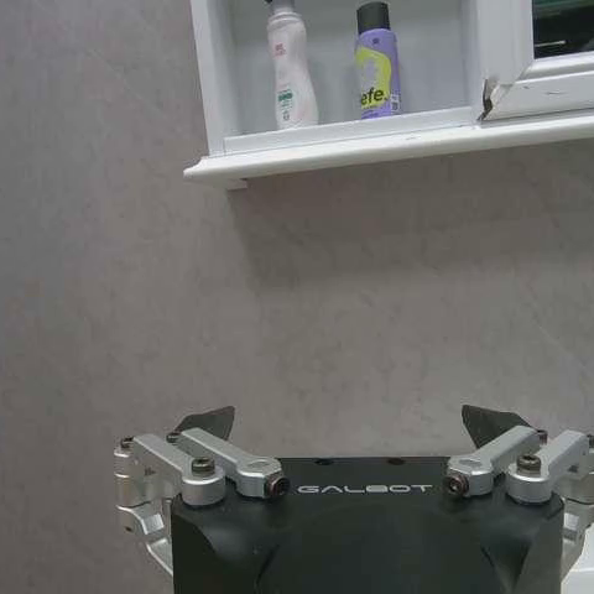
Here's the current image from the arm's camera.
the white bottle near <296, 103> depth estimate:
51.0 cm.
